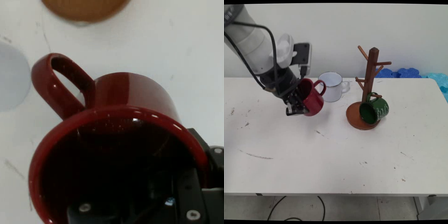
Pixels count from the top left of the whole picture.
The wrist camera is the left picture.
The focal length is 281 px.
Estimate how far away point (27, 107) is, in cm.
38.4
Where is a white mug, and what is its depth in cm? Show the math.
Location: (6, 80)
Edges: (10, 45), (10, 109)
Apparent span = 109 - 45 = 64 px
Actual span ~ 8.6 cm
Depth = focal length * actual span / apparent span = 281 * 8.6 / 64 = 37.8 cm
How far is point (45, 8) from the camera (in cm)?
38.1
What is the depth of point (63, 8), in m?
0.36
